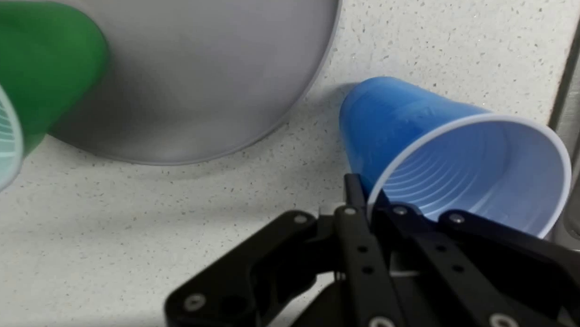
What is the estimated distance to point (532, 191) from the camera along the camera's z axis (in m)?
0.160

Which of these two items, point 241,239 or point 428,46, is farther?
point 241,239

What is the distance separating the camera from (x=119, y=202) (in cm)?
31.2

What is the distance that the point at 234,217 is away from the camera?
1.064 feet

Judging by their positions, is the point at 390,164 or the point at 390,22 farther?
the point at 390,22

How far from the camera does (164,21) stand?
23.7 centimetres

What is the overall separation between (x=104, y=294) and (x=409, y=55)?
1.239ft

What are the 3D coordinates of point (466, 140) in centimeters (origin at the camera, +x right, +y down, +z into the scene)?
(10.2, -1.3, 19.6)

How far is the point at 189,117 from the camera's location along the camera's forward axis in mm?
270

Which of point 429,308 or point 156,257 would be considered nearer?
point 429,308

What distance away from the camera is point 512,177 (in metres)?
0.170

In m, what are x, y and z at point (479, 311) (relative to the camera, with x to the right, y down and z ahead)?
(0.040, 0.031, 0.072)

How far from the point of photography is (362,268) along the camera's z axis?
0.290ft

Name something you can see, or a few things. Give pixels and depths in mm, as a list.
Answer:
- blue cup (391, 115): 164 mm
- green cup (49, 60): 174 mm
- plate (204, 79): 256 mm

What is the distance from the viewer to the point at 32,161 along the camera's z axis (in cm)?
28.9

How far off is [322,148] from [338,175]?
0.105 feet

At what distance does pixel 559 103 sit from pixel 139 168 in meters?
0.356

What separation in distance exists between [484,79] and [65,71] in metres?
0.286
